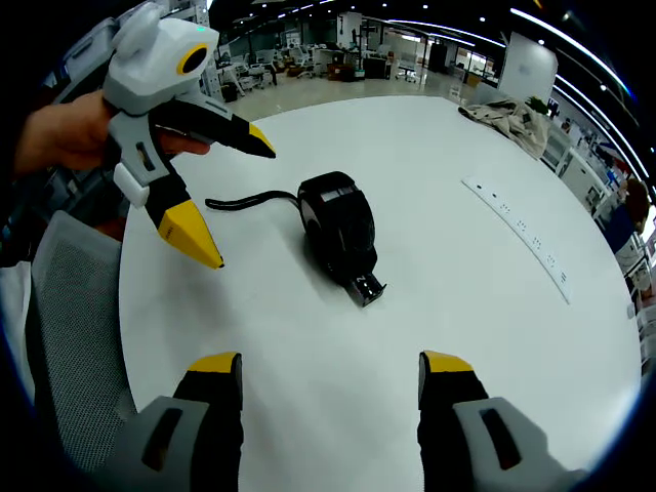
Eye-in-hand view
### Checking: how far is the spot at (338, 234) from my camera right now, in inches?
About 6.4in from the camera.

### How far away does the spot at (210, 111) sit from the point where this was shot, in inches?
The camera is 5.6in from the spot at (210, 111).

### How far back from the lens is the spot at (453, 115), in inches?
It's 21.5in away.

### How far away from the viewer does the spot at (385, 178) sit, in inches?
Depth: 12.1in.

### What distance separates the spot at (355, 96) from the spot at (210, 111), in inches?
Around 135.1in, point to point.

